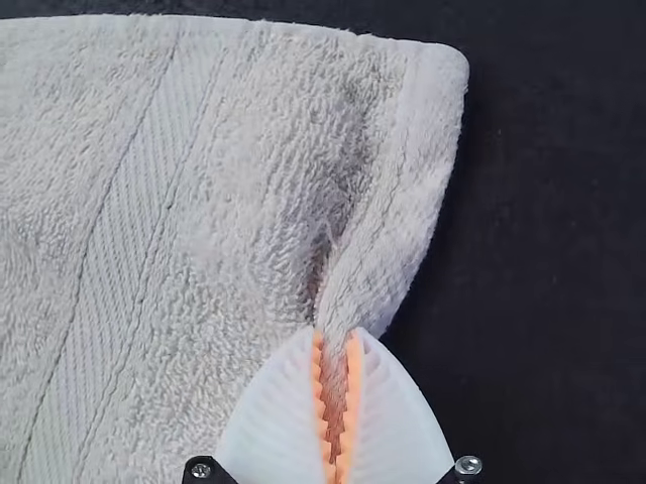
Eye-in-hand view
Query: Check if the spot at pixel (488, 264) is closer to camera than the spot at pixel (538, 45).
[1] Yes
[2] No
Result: [1] Yes
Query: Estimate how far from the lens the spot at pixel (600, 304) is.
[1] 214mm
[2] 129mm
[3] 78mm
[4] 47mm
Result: [2] 129mm
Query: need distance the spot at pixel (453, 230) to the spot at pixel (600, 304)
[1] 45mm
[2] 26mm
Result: [1] 45mm
